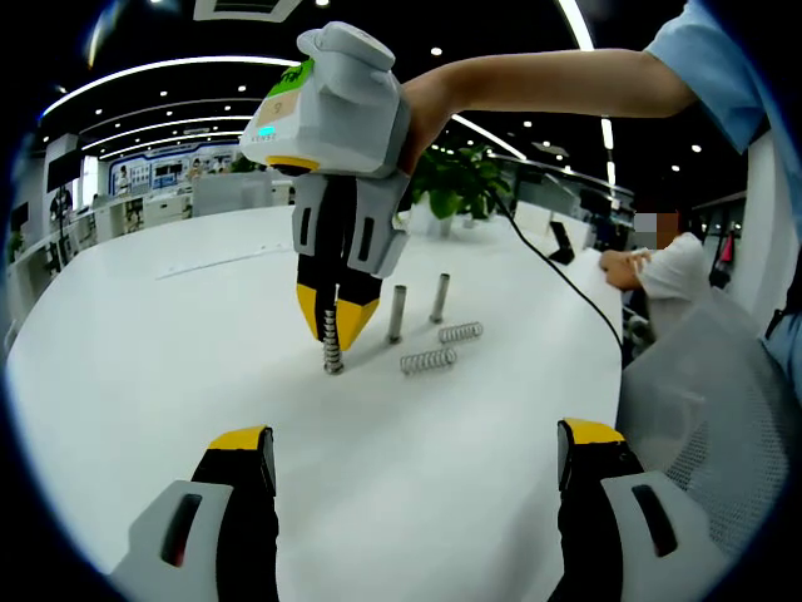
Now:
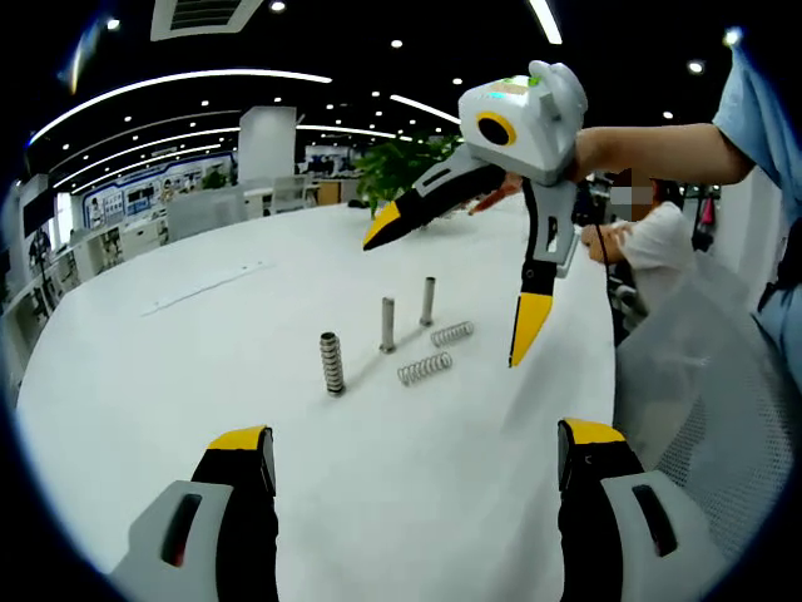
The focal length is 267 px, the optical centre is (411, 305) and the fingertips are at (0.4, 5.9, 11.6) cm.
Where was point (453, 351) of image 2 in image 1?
[458, 349]
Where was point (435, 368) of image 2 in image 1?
[438, 363]
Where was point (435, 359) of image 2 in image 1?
[440, 353]
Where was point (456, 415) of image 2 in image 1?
[456, 410]
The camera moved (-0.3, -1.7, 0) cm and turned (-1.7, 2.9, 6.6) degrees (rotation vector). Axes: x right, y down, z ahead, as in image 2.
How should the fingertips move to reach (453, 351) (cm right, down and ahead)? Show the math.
Same point in image 1: (458, 349)
Lens distortion: too large to triangulate
Depth by eye ≈ 28.0 cm
Right of the camera ≈ 4.4 cm
Down from the camera ≈ 5.0 cm
From the fingertips = (right, down, depth) - fingertips = (4.4, 5.0, 28.0) - (0.4, 5.9, 11.6) = (4.0, -0.9, 16.4) cm
If I closed now, would that point be between the fingertips? no
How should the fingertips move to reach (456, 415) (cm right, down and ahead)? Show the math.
Same point in image 1: (456, 410)
Lens distortion: too large to triangulate
Depth by eye ≈ 20.3 cm
Right of the camera ≈ 3.7 cm
Down from the camera ≈ 9.0 cm
From the fingertips = (right, down, depth) - fingertips = (3.7, 9.0, 20.3) - (0.4, 5.9, 11.6) = (3.3, 3.1, 8.7) cm
If I closed now, would that point be between the fingertips? no
